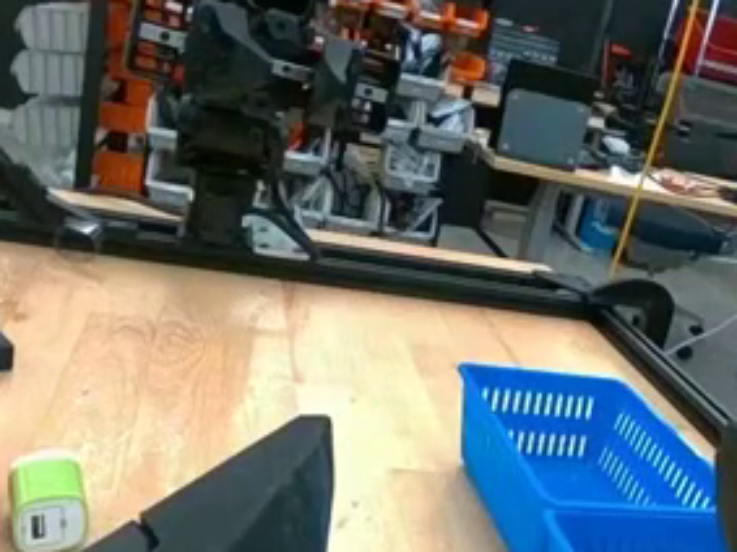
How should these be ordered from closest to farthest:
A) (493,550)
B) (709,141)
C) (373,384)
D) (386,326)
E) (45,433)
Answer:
(493,550), (45,433), (373,384), (386,326), (709,141)

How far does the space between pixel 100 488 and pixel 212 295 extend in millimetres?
283

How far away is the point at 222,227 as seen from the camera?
2.442ft

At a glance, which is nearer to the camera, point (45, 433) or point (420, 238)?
point (45, 433)

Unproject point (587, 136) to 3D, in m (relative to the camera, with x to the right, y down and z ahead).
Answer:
(0.664, -0.419, 2.517)

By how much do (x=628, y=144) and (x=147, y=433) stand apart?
2578 mm

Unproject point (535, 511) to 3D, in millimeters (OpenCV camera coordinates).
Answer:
(76, 108, 376)

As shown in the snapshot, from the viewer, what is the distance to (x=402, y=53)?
2.302m

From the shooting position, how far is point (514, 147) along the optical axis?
7.595 feet

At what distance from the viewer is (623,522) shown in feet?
1.152

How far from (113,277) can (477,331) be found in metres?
0.300

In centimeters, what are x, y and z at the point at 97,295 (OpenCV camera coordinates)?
(-19.7, 1.5, 63.9)

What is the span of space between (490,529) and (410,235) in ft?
6.713

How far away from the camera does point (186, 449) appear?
0.461 metres

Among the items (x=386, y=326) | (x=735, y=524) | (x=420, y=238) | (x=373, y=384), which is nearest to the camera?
(x=735, y=524)

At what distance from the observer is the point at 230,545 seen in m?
0.070

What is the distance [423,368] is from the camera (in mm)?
623

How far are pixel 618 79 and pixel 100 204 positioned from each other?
4372mm

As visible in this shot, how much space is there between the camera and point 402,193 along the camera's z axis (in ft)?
8.013

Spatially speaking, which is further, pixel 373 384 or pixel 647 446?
pixel 373 384

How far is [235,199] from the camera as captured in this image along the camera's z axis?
740 millimetres

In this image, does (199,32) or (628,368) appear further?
(628,368)

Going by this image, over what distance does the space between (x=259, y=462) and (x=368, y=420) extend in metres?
0.448
